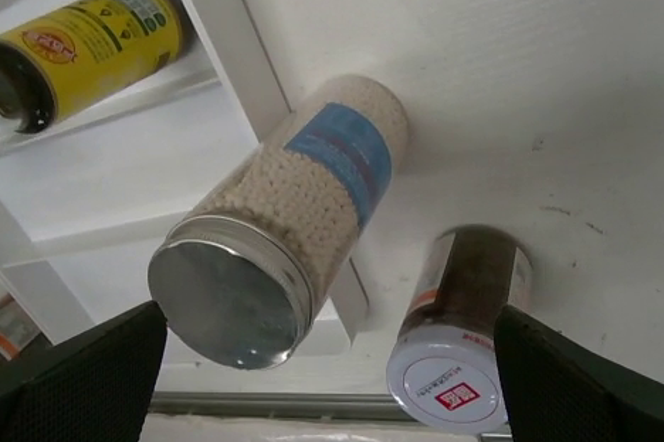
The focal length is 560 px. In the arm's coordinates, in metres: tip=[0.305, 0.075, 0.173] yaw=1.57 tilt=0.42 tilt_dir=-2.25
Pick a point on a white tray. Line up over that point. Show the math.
White tray: pixel (65, 210)
Where the gripper would land: (449, 103)
Error right in the image ≈ -0.268 m
Error up in the image ≈ -0.112 m
Image right, in the arm's axes = (cos(yaw), sin(yaw)) = (cos(1.57), sin(1.57)) = (0.001, 1.000)
Image up, in the arm's axes = (-sin(yaw), cos(yaw)) = (-1.000, 0.001)
Move = error right · image right + error up · image up = -0.268 · (0.001, 1.000) + (-0.112) · (-1.000, 0.001) = (0.112, -0.268) m
New position = tip + move = (0.305, 0.075) + (0.112, -0.268) = (0.417, -0.193) m
Length of the move = √(0.112² + (-0.268)²) = 0.290 m
Lined up already (within 0.02 m)? 0.290 ≥ 0.02, so no
